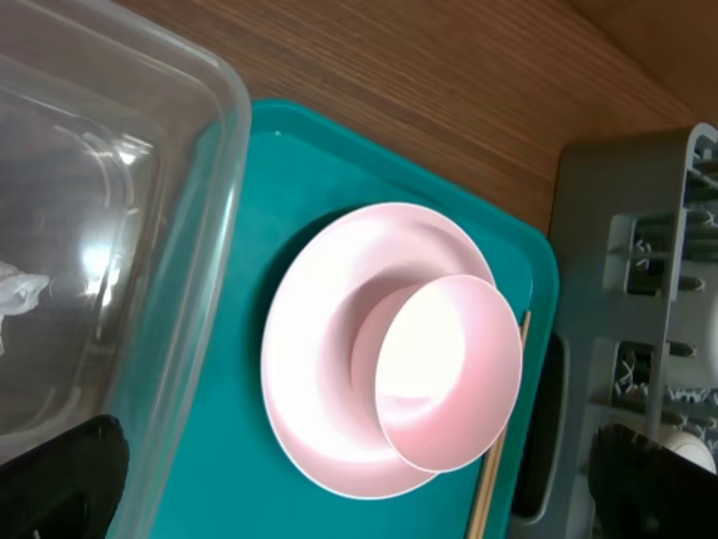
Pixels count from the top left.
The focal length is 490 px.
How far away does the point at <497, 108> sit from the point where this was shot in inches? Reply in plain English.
Relative to the camera, the point at <497, 108> sits at a depth of 15 inches.

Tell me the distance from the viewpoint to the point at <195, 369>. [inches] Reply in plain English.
Along the camera's viewing axis, the point at <195, 369> is 7 inches out.

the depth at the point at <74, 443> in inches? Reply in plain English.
Seen from the camera, the point at <74, 443> lies at a depth of 3 inches.

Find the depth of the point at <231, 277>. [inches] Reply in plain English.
The picture puts the point at <231, 277> at a depth of 11 inches.

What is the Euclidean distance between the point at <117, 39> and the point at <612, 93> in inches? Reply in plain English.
Straight-line distance, the point at <117, 39> to the point at <612, 93>: 18 inches.

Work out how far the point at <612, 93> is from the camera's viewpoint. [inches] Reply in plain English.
The depth at the point at <612, 93> is 18 inches.

